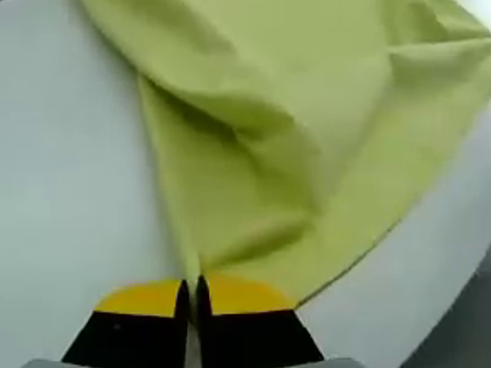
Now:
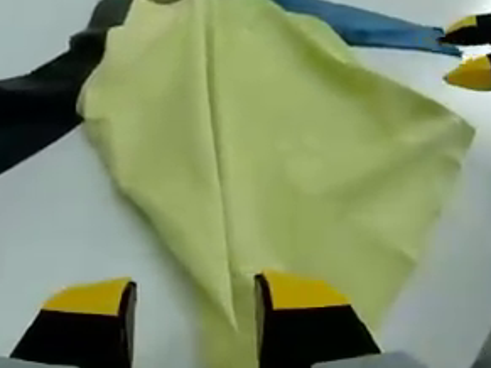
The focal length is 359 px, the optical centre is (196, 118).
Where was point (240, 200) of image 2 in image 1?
[250, 39]
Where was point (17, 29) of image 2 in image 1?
out of view
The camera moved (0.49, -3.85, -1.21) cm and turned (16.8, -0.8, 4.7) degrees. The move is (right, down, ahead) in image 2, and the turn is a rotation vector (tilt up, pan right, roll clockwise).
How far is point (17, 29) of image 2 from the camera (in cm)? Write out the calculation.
Same point in image 1: out of view, so can't triangulate
Depth: about 35.0 cm
